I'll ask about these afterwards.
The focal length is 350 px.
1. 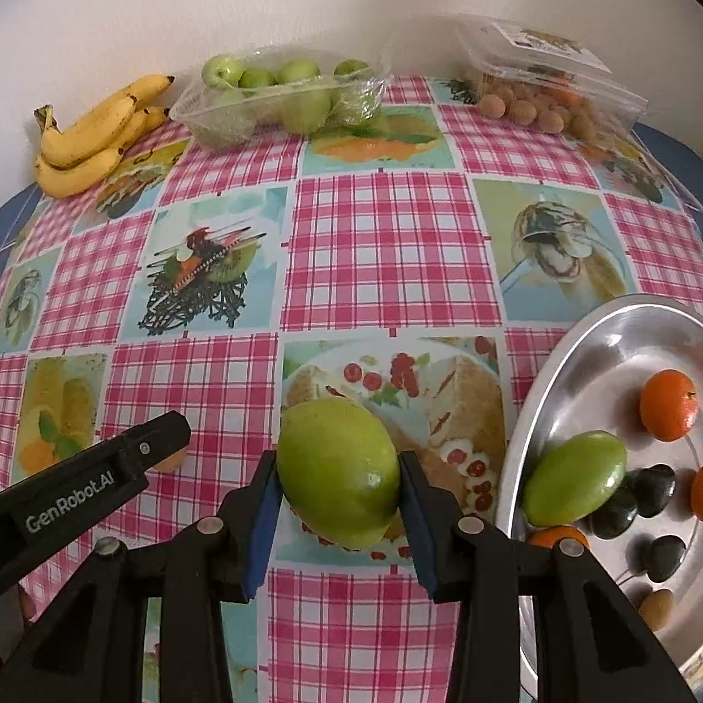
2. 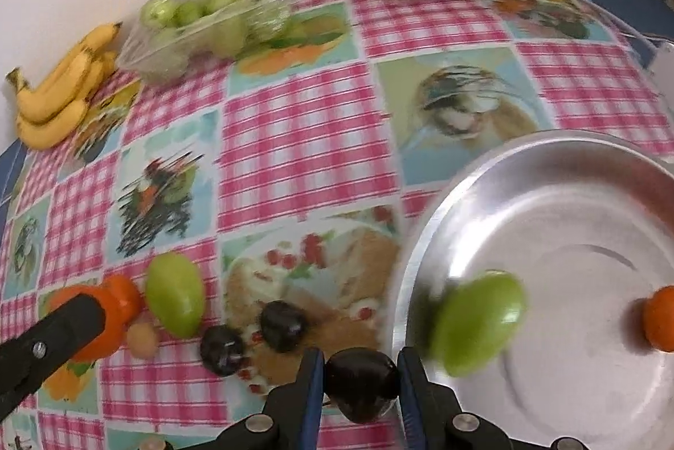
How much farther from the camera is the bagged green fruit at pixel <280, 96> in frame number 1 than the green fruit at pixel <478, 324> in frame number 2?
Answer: 0.050 m
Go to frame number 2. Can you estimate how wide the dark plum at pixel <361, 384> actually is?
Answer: 0.024 m
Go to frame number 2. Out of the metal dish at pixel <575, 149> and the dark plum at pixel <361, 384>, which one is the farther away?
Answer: the metal dish
